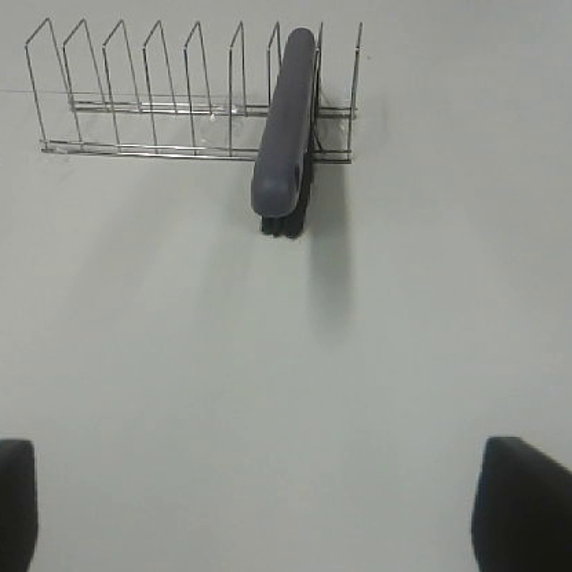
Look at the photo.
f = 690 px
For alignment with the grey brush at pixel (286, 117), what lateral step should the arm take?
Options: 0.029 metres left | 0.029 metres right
0.029 metres right
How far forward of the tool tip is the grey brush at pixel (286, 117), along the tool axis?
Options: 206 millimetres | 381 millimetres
381 millimetres
